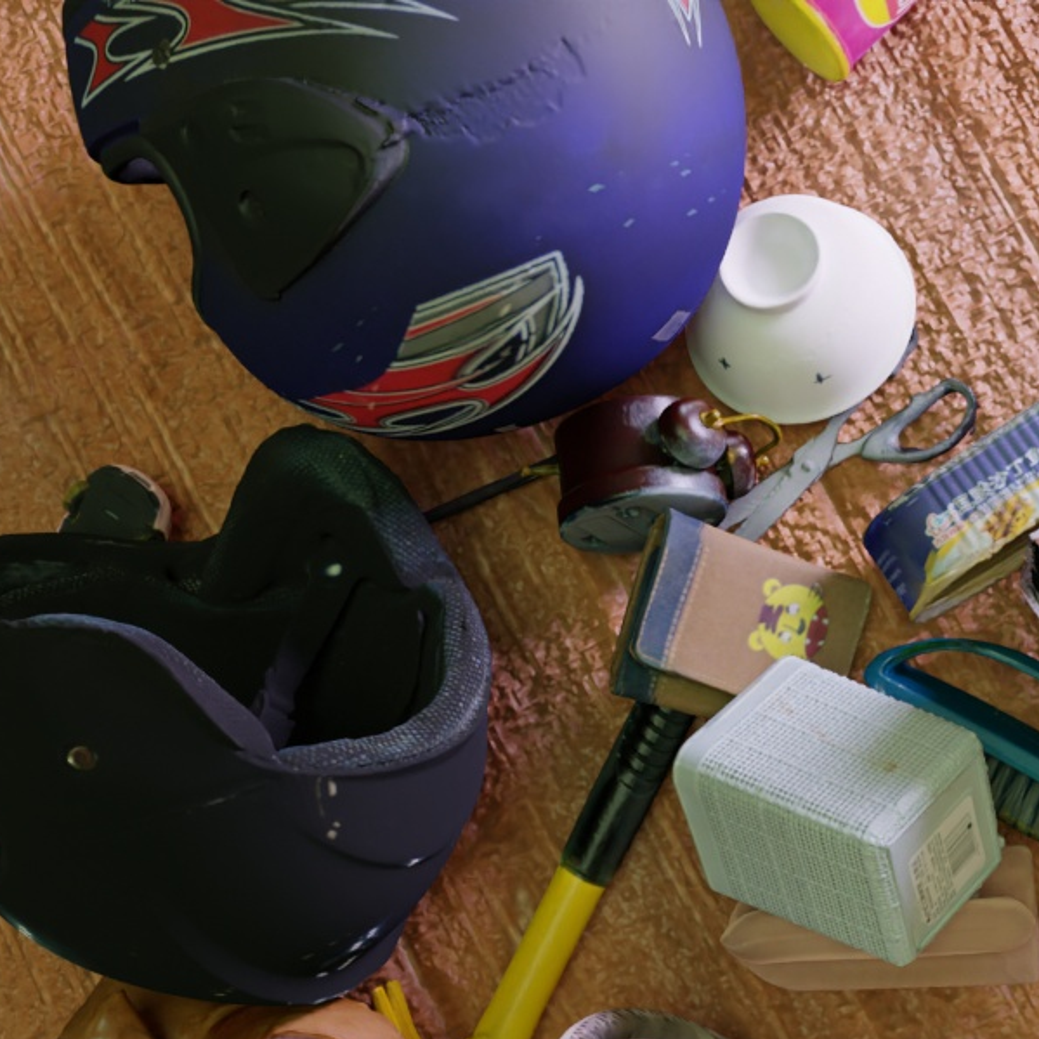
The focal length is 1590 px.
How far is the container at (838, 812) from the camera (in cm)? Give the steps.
Edge pixels: (683, 743), (991, 873)
Actual span ≈ 14.6 cm
Span in the image = √((991 − 683)² + (873 − 743)²) = 334 px
Depth = focal length × actual span ÷ span in the image = 1590 × 14.6 ÷ 334 = 69.5 cm
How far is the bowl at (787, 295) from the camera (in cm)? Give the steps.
Edge pixels: (800, 193), (800, 424)
Actual span ≈ 11.1 cm
Span in the image = 424 − 193 = 231 px
Depth = focal length × actual span ÷ span in the image = 1590 × 11.1 ÷ 231 = 76.4 cm
